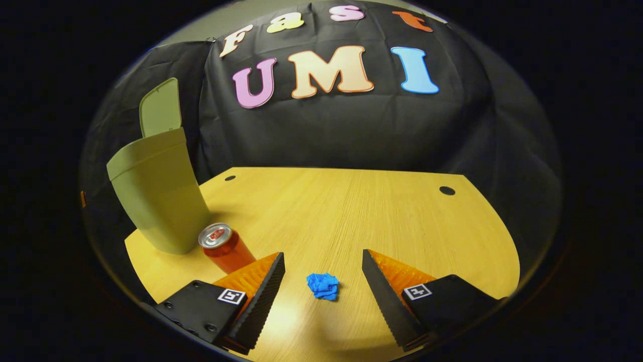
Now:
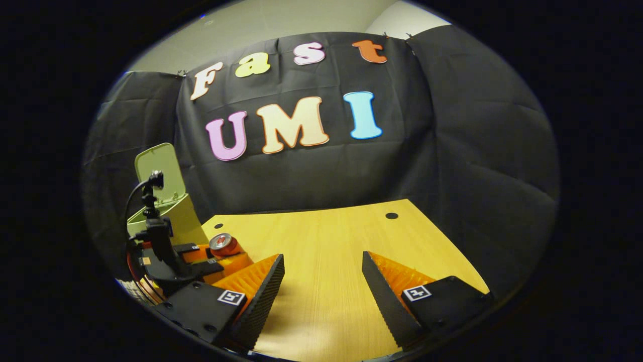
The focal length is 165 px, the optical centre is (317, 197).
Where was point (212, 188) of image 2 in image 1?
[234, 139]
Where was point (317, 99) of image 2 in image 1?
[360, 48]
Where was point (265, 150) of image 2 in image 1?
[295, 94]
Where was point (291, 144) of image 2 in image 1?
[327, 88]
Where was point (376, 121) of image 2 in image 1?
[431, 78]
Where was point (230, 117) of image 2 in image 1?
[258, 65]
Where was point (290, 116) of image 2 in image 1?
[327, 62]
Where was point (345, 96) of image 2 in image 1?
[393, 49]
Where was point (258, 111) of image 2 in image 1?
[290, 58]
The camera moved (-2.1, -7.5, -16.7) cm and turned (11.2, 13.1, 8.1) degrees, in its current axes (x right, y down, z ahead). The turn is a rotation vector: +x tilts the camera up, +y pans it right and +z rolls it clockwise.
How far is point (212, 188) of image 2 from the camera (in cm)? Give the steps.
Match in image 1: (234, 139)
Lens distortion: too large to triangulate
Depth ≈ 86.3 cm
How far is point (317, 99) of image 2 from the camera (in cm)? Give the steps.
Match in image 1: (360, 48)
Lens distortion: too large to triangulate
Depth ≈ 70.3 cm
